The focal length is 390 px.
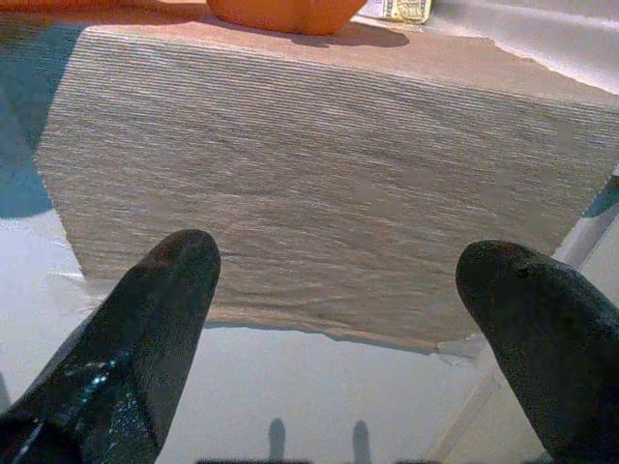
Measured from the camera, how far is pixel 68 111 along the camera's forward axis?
201 millimetres

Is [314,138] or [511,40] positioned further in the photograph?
[511,40]

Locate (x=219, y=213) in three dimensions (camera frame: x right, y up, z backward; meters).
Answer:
(-0.055, 0.008, -0.236)

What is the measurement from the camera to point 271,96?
19.1cm

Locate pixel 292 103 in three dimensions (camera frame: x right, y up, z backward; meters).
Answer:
(-0.008, 0.061, -0.193)

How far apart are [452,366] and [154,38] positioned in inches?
12.11

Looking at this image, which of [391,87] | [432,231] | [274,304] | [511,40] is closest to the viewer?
[391,87]

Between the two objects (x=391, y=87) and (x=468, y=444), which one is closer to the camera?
(x=391, y=87)

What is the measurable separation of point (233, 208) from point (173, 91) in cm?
7.2

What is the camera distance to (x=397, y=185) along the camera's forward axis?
21.5 centimetres

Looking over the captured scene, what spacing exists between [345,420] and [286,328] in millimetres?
143

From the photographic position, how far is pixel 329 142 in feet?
0.667

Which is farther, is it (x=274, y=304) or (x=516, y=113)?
(x=274, y=304)

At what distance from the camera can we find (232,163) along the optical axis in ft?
0.702

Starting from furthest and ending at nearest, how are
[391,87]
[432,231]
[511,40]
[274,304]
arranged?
[511,40] → [274,304] → [432,231] → [391,87]

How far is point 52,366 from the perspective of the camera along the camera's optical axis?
0.057m

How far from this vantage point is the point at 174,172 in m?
0.220

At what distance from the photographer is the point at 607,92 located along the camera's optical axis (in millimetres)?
203

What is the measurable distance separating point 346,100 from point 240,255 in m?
0.122

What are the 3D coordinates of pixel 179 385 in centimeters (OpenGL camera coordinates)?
(-2.5, -3.1, -7.6)

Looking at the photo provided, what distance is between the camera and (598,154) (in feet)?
0.647

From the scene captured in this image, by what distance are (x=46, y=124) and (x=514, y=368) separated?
237 millimetres

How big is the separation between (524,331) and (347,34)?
0.845 feet
